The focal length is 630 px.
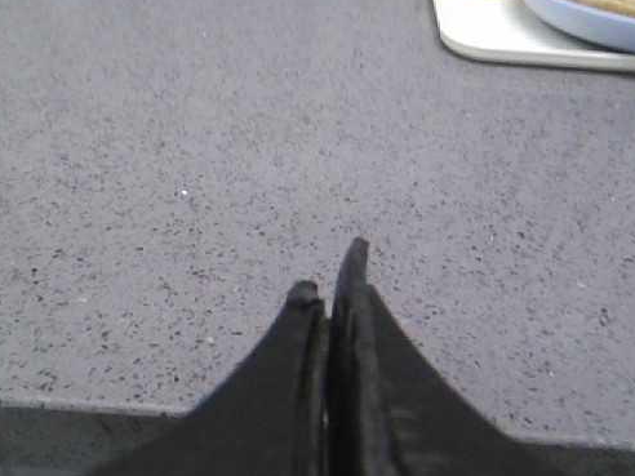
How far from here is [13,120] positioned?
0.367 meters

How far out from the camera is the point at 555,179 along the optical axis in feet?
1.131

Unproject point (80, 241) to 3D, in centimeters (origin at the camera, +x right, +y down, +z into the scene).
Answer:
(-10.5, 0.1, 28.9)

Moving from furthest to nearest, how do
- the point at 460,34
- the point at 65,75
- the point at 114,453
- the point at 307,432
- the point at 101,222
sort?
1. the point at 460,34
2. the point at 65,75
3. the point at 101,222
4. the point at 114,453
5. the point at 307,432

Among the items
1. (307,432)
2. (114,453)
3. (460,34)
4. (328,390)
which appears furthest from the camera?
(460,34)

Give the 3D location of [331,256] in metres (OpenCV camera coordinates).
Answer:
(0.006, 0.008, 0.288)

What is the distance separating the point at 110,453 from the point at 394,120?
244 millimetres

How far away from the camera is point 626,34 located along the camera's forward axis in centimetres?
43.6

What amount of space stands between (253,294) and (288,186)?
80mm

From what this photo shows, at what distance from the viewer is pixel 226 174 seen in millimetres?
335

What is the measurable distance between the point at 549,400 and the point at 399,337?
6.26 inches

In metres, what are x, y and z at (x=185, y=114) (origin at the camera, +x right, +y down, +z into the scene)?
(-0.080, -0.075, 0.382)

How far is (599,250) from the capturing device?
300 mm

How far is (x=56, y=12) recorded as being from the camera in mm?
494

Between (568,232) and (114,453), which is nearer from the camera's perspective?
(114,453)

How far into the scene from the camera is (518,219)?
0.315m

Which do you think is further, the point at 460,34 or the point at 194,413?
the point at 460,34

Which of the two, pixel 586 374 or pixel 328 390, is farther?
pixel 586 374

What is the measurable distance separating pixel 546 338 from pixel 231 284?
0.429ft

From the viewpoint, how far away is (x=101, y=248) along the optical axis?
286mm

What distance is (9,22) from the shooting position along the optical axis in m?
0.473

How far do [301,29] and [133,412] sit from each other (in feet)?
1.167

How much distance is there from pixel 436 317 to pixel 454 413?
188 mm
